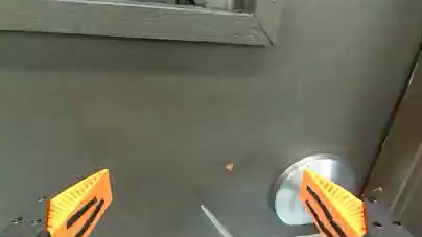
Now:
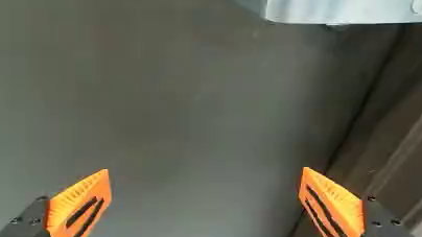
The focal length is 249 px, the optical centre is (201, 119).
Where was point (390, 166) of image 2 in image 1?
out of view
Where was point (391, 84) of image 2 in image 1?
out of view
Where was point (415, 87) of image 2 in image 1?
out of view
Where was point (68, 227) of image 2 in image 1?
on the gripper
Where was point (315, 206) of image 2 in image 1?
on the gripper
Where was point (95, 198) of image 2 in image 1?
on the gripper
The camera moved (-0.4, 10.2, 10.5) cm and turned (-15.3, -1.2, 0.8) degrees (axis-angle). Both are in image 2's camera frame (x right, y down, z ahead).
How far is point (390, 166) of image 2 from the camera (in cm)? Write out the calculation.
In image 1: out of view, so can't triangulate
Estimated depth ≈ 25.9 cm
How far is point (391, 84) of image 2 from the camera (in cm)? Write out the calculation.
In image 1: out of view, so can't triangulate
Estimated depth ≈ 24.5 cm
